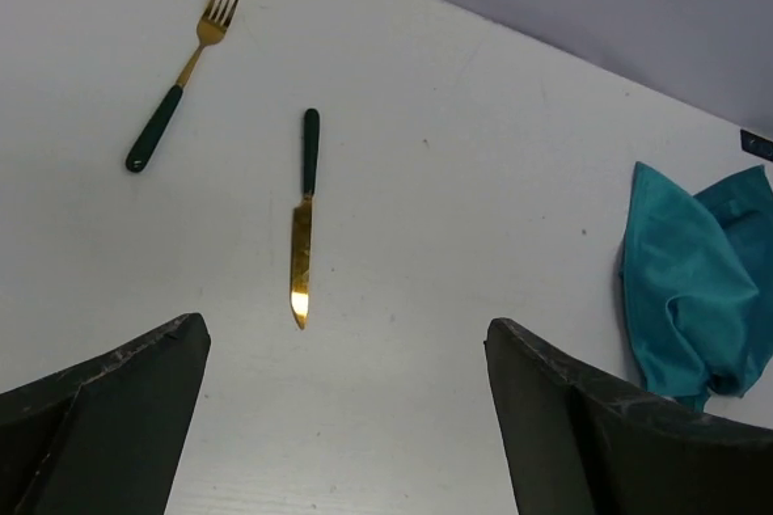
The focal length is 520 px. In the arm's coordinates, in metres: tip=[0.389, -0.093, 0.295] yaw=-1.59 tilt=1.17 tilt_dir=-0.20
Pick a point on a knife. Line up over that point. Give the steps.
Knife: pixel (300, 236)
Spot straight below the gripper: (218, 374)
Offset right in the picture ≈ 0.060 m
Offset up in the picture ≈ 0.117 m
Picture right, in the arm's axes = (cos(yaw), sin(yaw)) = (cos(-1.59), sin(-1.59)) = (-0.019, -1.000)
Picture up, in the arm's axes = (-sin(yaw), cos(yaw)) = (1.000, -0.019)
Move = offset right * picture right + offset up * picture up = 0.060 * (-0.019, -1.000) + 0.117 * (1.000, -0.019) = (0.116, -0.062) m
Goal = tip + move = (0.389, -0.093) + (0.116, -0.062) = (0.505, -0.155) m
Length of the move = sqrt(0.116^2 + (-0.062)^2) = 0.132 m
Lined up before the move (within 0.02 m)? 0.132 >= 0.02, so no
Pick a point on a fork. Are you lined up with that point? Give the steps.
Fork: pixel (216, 20)
Spot straight below the gripper: (218, 374)
Offset right in the picture ≈ -0.025 m
Offset up in the picture ≈ 0.306 m
Picture right, in the arm's axes = (cos(yaw), sin(yaw)) = (cos(-1.59), sin(-1.59)) = (-0.019, -1.000)
Picture up, in the arm's axes = (-sin(yaw), cos(yaw)) = (1.000, -0.019)
Move = offset right * picture right + offset up * picture up = -0.025 * (-0.019, -1.000) + 0.306 * (1.000, -0.019) = (0.306, 0.019) m
Goal = tip + move = (0.389, -0.093) + (0.306, 0.019) = (0.695, -0.074) m
Length of the move = sqrt(0.306^2 + 0.019^2) = 0.307 m
Lined up (within 0.02 m)? 0.307 >= 0.02, so no
